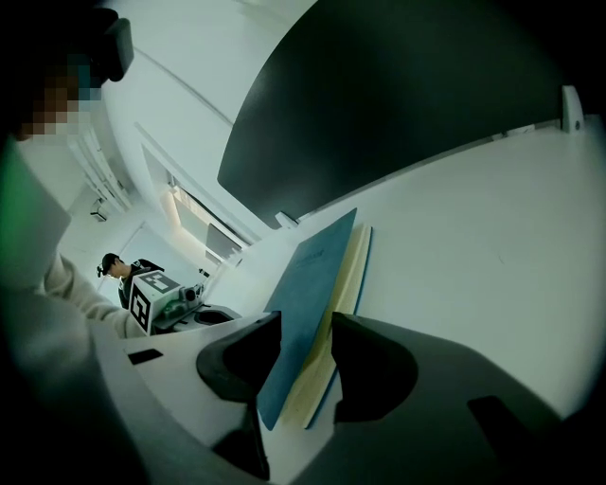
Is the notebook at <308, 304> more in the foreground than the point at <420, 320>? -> no
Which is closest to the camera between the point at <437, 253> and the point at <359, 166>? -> In this photo, of the point at <437, 253> and the point at <359, 166>, the one closer to the camera is the point at <437, 253>.
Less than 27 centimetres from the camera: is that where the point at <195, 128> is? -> no
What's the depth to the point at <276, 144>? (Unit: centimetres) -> The depth of the point at <276, 144> is 22.2 centimetres.
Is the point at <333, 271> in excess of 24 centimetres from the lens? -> no
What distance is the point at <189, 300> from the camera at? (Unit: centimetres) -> The picture puts the point at <189, 300> at a depth of 18.9 centimetres.
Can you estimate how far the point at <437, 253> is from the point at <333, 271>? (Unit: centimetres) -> The point at <333, 271> and the point at <437, 253> sit about 9.5 centimetres from each other.
